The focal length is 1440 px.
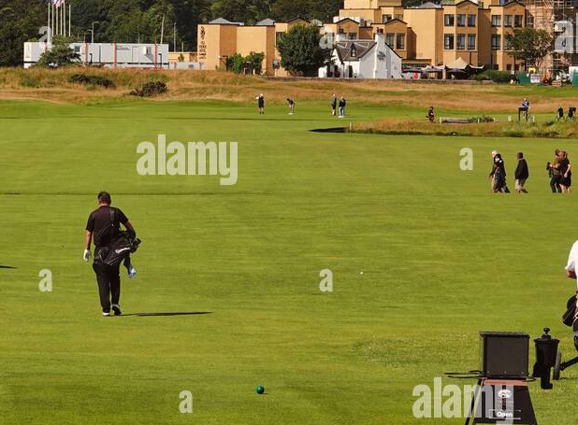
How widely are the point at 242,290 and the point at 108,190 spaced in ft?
96.7

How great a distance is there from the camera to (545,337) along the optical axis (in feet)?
71.1

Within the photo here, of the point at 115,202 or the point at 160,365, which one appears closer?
the point at 160,365

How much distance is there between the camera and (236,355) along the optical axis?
26.2 metres

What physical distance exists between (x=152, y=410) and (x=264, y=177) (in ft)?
168

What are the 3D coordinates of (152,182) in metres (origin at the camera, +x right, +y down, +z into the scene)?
(-6.52, -1.43, 68.58)

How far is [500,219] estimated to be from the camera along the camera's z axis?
53.9 metres

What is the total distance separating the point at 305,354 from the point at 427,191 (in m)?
38.8

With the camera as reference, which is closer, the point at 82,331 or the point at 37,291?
the point at 82,331

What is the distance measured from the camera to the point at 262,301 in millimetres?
34962

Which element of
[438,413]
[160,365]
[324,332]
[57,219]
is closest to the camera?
[438,413]

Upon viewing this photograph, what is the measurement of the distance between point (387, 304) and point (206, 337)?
716cm

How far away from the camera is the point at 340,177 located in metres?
71.2

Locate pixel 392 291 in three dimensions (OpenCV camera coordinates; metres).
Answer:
(2.61, 2.02, 36.76)

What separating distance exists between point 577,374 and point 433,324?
728 cm

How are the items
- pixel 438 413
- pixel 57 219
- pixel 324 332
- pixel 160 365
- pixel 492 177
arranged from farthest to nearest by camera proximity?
pixel 492 177
pixel 57 219
pixel 324 332
pixel 160 365
pixel 438 413

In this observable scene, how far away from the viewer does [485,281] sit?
3876cm

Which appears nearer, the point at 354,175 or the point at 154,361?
the point at 154,361

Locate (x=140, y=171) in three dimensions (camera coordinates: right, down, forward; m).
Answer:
(-7.66, -2.13, 73.94)

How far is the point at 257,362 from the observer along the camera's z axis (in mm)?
25323

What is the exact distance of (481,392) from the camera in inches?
665

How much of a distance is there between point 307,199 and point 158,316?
29.8 metres

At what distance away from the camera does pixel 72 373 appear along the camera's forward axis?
22828mm
